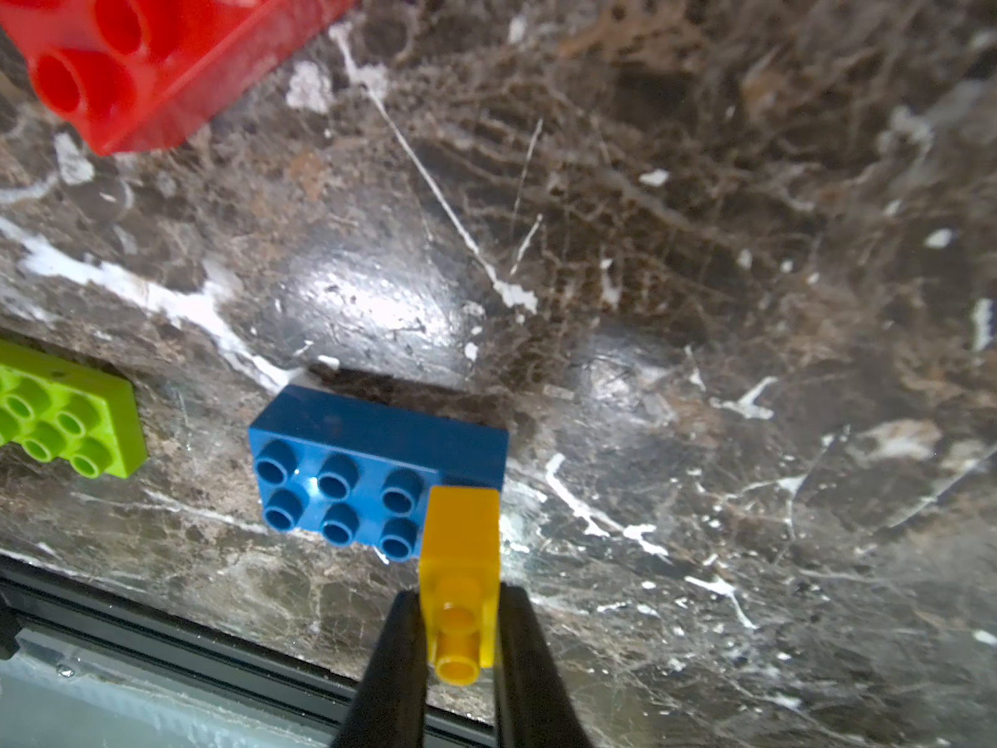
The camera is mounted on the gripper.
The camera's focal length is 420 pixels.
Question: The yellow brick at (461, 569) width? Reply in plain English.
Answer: Edge to edge, the yellow brick at (461, 569) spans 1.6 centimeters.

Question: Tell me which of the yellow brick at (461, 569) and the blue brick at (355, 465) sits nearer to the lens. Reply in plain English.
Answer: For the yellow brick at (461, 569) versus the blue brick at (355, 465), closer to the camera is the yellow brick.

